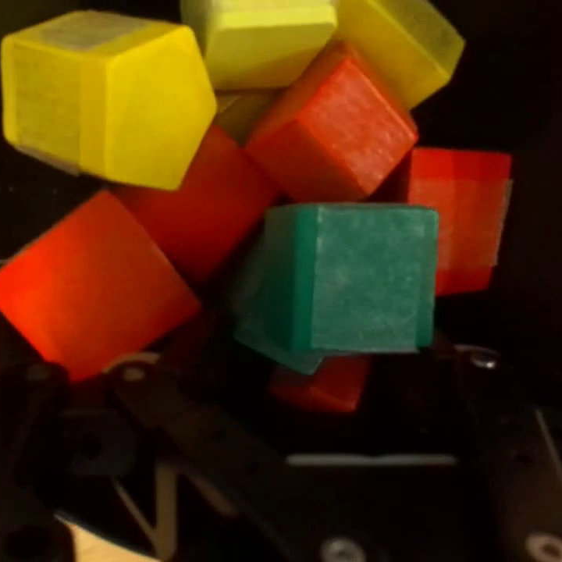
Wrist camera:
- the green block - width: 38 millimeters
- the green block distance to camera: 119 millimeters
